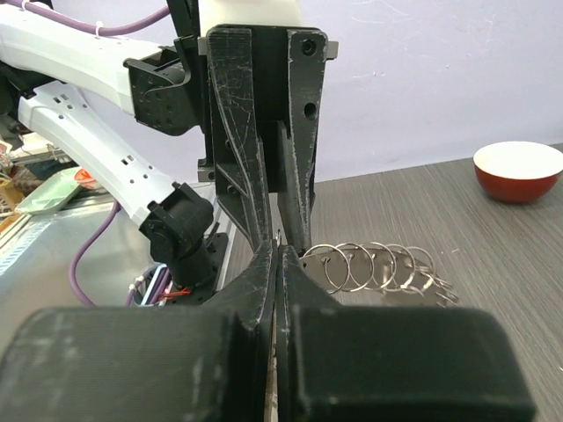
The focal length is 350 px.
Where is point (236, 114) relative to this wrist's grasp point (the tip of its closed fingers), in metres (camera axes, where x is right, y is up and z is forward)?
(-0.020, 0.066, 0.022)

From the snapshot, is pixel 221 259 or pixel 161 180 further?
pixel 221 259

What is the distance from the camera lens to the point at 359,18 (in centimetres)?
58.0

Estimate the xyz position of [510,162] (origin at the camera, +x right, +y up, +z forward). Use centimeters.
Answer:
(36.6, 7.8, 54.8)

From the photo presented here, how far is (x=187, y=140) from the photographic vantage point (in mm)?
723

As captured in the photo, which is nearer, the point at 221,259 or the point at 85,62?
the point at 85,62

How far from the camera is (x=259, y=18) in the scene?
0.171 meters

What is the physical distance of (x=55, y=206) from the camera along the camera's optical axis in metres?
0.798

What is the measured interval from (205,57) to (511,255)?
0.448 metres

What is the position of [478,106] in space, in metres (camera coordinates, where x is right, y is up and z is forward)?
(0.378, 0.201, 0.661)

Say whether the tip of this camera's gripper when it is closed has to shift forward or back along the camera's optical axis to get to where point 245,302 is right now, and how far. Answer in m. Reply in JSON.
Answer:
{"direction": "back", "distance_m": 0.066}

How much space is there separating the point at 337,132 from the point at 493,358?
694 mm

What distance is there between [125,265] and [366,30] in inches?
23.07

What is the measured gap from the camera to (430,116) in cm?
67.4

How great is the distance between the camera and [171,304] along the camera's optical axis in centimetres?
48.3

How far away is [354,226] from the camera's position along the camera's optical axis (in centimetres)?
55.6

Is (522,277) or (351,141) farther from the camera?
(351,141)

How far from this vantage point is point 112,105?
26.85 inches

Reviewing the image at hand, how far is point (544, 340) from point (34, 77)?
61.5cm

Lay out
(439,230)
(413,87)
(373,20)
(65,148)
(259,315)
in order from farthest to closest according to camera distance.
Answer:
(413,87) → (373,20) → (439,230) → (65,148) → (259,315)

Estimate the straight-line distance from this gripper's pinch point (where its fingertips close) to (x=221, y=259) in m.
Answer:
0.412

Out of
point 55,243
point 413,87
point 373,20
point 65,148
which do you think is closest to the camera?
point 65,148

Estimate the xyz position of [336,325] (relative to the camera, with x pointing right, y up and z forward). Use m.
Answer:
(0.005, -0.011, 0.033)

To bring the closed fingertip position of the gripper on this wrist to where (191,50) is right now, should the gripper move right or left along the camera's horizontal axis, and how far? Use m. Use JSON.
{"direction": "left", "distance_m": 0.068}

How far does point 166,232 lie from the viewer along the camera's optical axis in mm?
429

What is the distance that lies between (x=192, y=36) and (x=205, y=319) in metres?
0.274

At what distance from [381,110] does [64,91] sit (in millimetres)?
526
